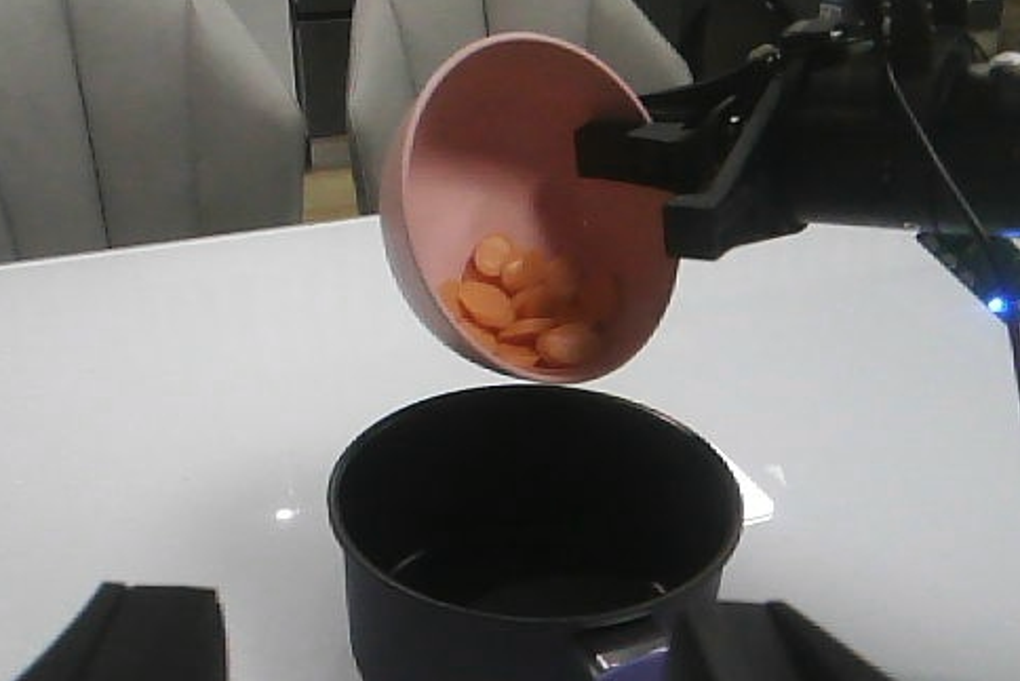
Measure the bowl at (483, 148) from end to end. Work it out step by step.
Actual size ≈ 12.7 cm
Opposite edges: (508, 35), (541, 381)
Apparent size = sqrt((541 - 508)^2 + (381 - 35)^2) = 348 px
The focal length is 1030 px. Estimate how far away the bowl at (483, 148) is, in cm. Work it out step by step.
Distance = focal length * actual size / apparent size = 1030 * 12.7 / 348 = 37.6 cm
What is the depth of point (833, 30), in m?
0.35
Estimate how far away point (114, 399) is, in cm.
65.7
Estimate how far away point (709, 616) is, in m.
0.11
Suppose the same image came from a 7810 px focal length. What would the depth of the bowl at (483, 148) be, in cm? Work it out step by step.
Distance = focal length * actual size / apparent size = 7810 * 12.7 / 348 = 285.0 cm
